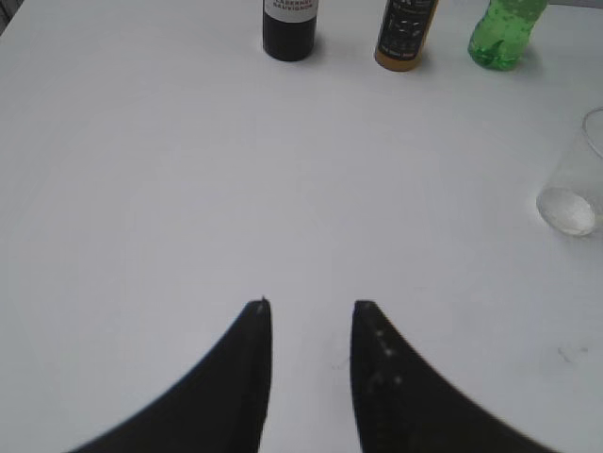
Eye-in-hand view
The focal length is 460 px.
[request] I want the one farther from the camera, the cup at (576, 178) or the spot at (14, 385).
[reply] the cup at (576, 178)
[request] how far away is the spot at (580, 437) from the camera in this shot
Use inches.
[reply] 12.3 inches
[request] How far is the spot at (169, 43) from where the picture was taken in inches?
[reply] 22.0 inches
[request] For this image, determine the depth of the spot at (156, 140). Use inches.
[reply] 18.2 inches
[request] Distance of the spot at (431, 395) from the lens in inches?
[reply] 3.0 inches
